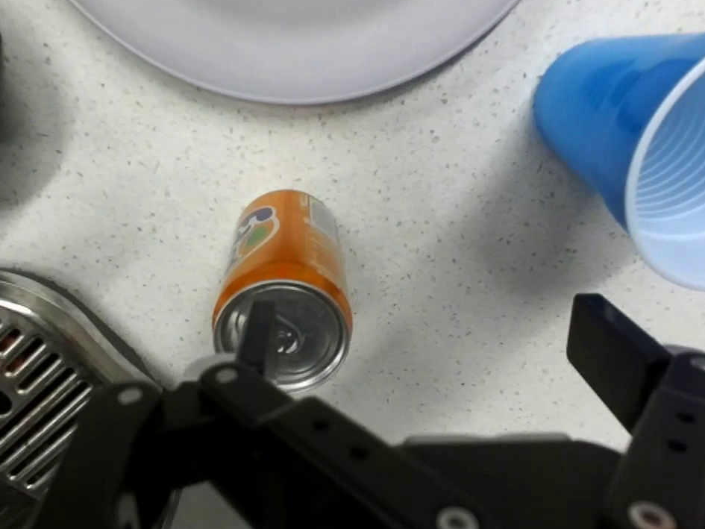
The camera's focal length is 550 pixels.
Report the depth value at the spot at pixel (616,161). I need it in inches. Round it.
7in or so.
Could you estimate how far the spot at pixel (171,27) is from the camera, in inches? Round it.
It's about 10in away.
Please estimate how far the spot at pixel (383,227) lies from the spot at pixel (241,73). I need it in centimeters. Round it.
About 11cm.
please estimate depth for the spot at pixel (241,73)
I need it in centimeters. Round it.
It's 25cm away.
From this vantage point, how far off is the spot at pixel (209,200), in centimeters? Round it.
29cm from the camera.
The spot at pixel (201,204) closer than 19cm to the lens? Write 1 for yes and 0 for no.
0
